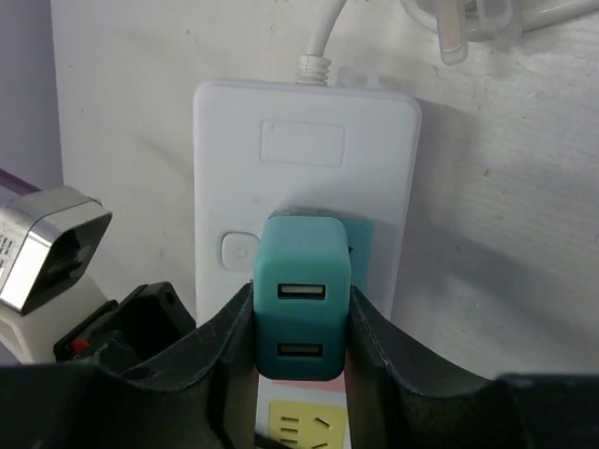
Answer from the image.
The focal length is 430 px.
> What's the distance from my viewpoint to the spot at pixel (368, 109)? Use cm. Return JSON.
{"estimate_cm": 14}
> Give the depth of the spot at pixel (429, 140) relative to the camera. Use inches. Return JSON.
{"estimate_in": 7}
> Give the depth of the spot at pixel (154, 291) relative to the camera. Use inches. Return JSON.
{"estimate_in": 8}
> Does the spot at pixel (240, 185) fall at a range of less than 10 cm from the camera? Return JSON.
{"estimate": false}
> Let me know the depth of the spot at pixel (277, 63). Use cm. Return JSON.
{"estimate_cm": 22}
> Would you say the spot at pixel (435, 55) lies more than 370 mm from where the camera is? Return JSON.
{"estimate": false}
